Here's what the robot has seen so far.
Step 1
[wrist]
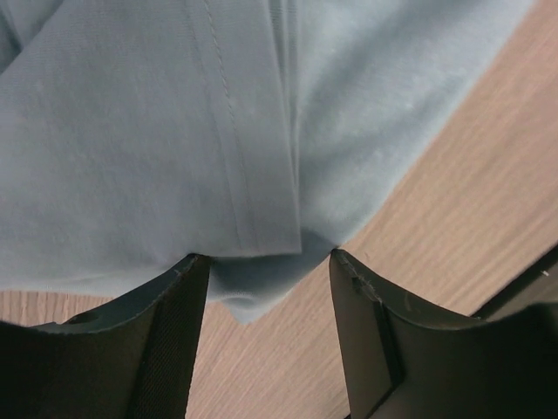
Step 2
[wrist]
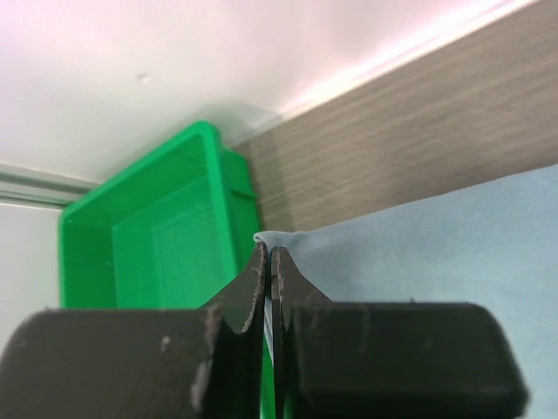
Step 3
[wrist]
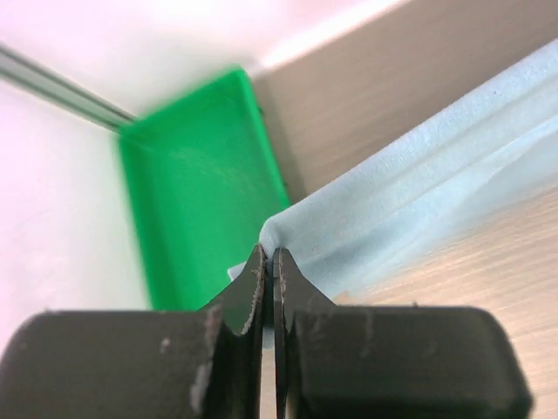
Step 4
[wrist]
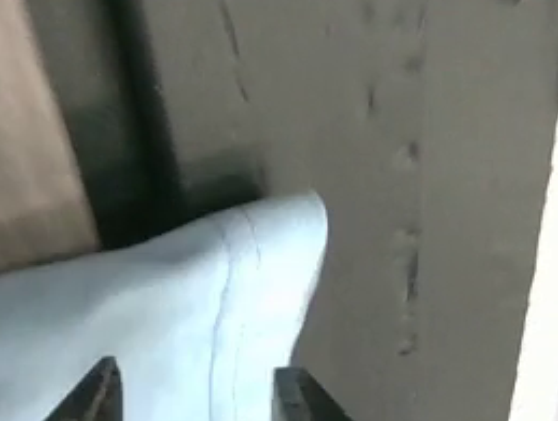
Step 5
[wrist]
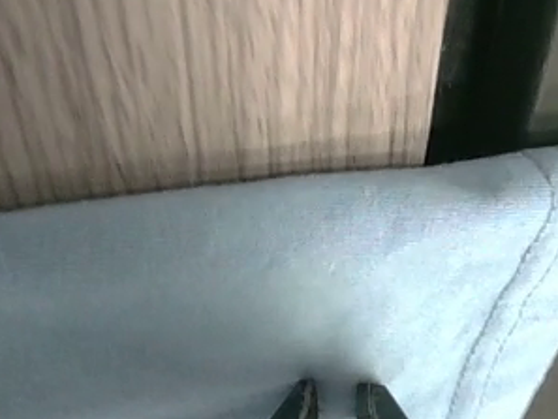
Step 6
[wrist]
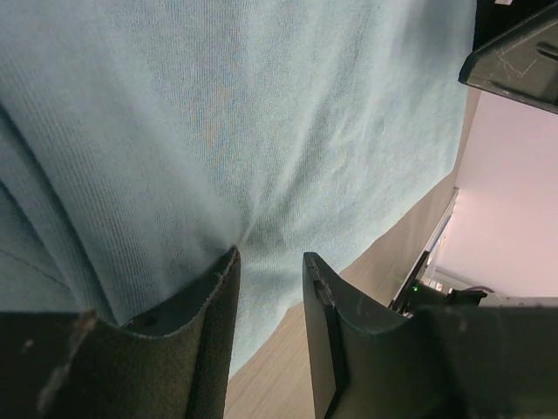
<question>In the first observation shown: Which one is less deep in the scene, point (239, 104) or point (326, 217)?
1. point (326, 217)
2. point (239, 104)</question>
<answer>2</answer>
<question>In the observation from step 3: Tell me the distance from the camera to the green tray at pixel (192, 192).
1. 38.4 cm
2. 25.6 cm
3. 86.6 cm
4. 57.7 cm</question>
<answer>4</answer>
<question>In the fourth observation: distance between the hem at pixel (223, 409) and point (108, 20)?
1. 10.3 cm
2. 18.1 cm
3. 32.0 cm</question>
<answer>1</answer>
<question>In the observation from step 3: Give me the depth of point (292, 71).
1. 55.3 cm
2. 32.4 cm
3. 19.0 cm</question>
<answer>1</answer>
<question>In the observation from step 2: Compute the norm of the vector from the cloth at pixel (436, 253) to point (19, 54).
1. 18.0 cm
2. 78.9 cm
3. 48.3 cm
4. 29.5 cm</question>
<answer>4</answer>
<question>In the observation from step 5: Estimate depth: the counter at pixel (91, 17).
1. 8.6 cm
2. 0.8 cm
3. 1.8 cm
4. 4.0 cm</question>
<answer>1</answer>
